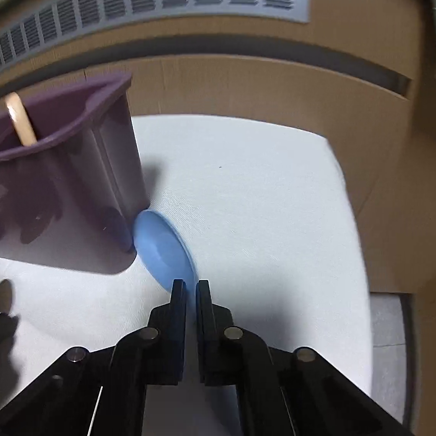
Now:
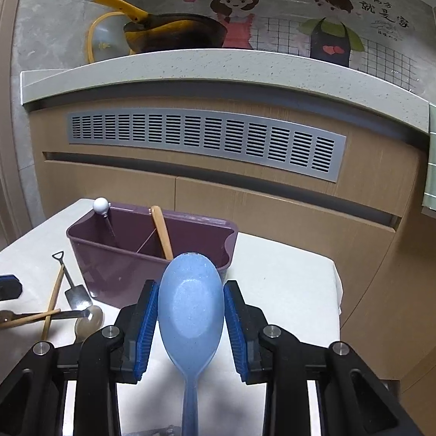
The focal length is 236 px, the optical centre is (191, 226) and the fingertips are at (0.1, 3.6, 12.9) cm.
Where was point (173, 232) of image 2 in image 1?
[37, 118]
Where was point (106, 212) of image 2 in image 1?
out of view
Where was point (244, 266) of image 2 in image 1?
[192, 155]
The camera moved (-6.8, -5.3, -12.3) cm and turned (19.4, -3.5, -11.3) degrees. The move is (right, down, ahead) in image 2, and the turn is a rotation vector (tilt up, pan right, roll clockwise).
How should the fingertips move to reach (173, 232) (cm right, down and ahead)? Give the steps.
Match in image 1: (37, 118)
Lens distortion: too large to triangulate
Depth by eye ~ 28.3 cm
Right of the camera = (x - centre x) * depth / focal length = (173 - 191) * 28.3 / 236 = -2.2 cm
Down from the camera = (y - centre y) * depth / focal length = (232 - 226) * 28.3 / 236 = 0.7 cm
Offset = (right, down, depth) - fingertips = (-2.2, 0.7, 28.3) - (0.1, 3.6, 12.9) = (-2.3, -2.9, 15.4) cm
Would closing now pinch that exact spot? no
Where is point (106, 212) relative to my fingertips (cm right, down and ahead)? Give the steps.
Match in image 1: out of view, so can't triangulate
Depth by eye ~ 29.0 cm
Right of the camera ~ -11.0 cm
Down from the camera ~ -1.8 cm
Offset = (right, down, depth) - fingertips = (-11.0, -1.8, 29.0) - (0.1, 3.6, 12.9) = (-11.1, -5.4, 16.1) cm
Would closing now pinch that exact spot? no
